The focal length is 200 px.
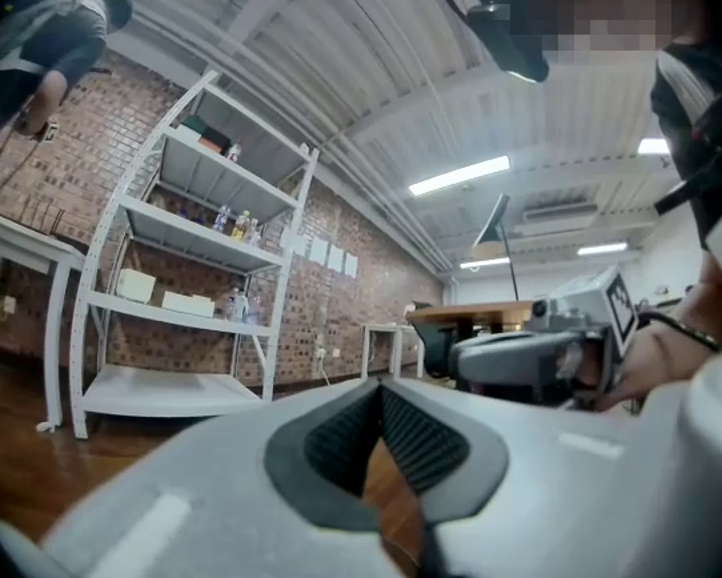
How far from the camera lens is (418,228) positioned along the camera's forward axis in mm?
3172

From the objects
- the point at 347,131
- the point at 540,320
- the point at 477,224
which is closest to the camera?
the point at 540,320

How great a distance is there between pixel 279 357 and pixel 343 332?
0.788 m

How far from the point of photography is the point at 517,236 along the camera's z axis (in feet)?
10.783

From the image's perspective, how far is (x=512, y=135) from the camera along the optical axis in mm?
1617

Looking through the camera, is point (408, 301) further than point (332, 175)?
Yes

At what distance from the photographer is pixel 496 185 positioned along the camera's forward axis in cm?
238.3

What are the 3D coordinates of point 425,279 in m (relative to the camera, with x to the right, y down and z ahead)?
(1.410, -0.214, 4.257)

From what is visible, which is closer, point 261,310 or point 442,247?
point 261,310

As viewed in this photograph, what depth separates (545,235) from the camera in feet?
9.673

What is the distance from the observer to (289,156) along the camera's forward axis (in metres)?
1.241

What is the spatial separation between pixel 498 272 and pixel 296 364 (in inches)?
187.96

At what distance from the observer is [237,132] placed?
101.2 centimetres

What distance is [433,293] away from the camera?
4.587 m

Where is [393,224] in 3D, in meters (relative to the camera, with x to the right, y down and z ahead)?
(0.568, -1.128, 3.370)

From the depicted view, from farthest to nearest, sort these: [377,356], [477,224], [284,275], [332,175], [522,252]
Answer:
[522,252] > [477,224] > [377,356] > [332,175] > [284,275]

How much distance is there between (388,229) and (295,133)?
6.406ft

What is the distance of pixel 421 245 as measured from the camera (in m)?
3.917

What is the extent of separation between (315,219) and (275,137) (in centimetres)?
99.0

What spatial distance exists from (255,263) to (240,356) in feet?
2.347

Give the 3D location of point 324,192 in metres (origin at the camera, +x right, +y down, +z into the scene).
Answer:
(-0.420, -1.098, 2.128)

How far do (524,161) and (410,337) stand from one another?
3.049 metres
